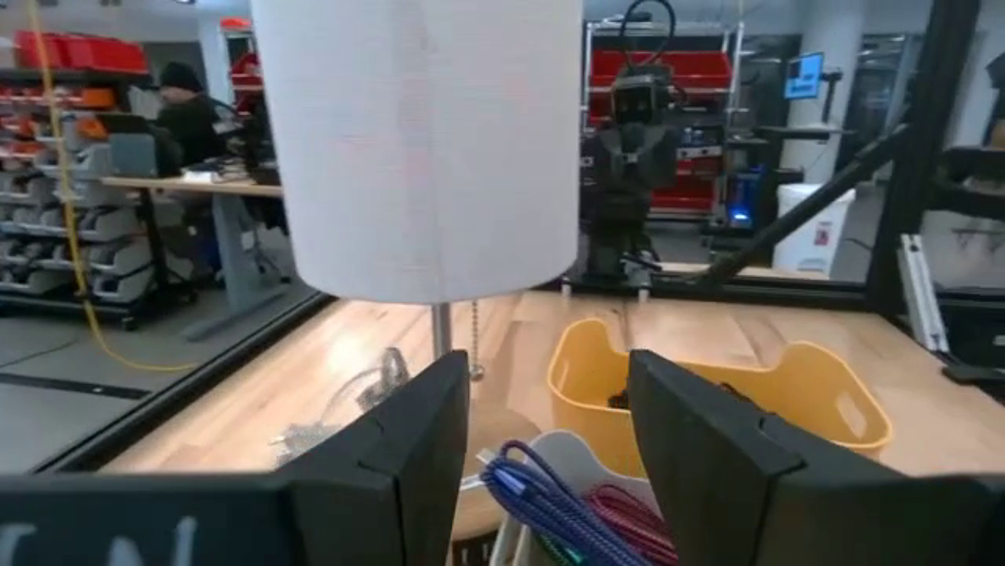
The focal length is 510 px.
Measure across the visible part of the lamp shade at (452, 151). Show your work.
Physical size ≈ 14.0 cm
Endpoints: (278, 151), (577, 151)
Size in the image = 577 - 278 = 299 px
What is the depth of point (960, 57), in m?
0.563
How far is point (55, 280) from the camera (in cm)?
266.9
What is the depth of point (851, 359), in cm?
55.0
